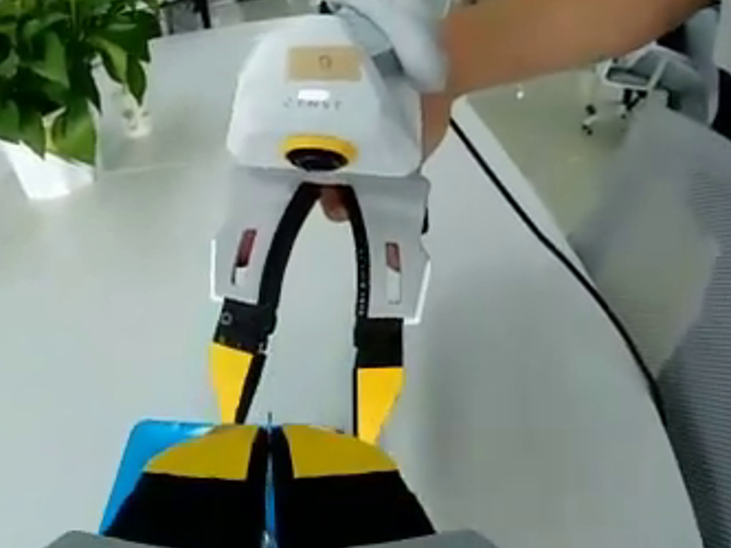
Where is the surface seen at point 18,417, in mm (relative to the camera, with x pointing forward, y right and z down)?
(278, -262, 125)

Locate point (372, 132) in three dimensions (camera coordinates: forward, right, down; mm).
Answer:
(149, 3, -46)

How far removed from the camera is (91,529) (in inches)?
8.79

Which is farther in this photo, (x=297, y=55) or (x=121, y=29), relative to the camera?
(x=121, y=29)

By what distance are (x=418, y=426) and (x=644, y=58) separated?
2.480 metres

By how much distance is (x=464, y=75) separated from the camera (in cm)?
23.8

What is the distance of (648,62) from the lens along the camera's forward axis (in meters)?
1.923

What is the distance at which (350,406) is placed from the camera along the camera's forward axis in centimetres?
30.9

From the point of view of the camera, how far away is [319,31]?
0.145 m

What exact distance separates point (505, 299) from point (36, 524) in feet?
1.289

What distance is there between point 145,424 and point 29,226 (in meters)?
0.427

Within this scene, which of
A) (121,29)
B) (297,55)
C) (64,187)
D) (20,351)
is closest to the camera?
(297,55)

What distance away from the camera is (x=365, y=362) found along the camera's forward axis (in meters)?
0.204

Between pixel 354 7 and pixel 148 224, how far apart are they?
1.374ft

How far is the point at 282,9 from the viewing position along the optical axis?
5059mm

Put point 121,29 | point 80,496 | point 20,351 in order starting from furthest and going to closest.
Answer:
point 121,29, point 20,351, point 80,496

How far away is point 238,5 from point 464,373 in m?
6.268

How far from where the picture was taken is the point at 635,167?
14.95 inches

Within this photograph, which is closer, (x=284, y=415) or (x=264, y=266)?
(x=264, y=266)

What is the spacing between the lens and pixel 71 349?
33.8cm

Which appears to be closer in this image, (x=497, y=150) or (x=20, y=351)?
(x=20, y=351)

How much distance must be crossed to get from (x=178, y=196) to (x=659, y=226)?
530 millimetres

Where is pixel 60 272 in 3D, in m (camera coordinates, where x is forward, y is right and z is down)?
(0.415, -0.320, 0.007)
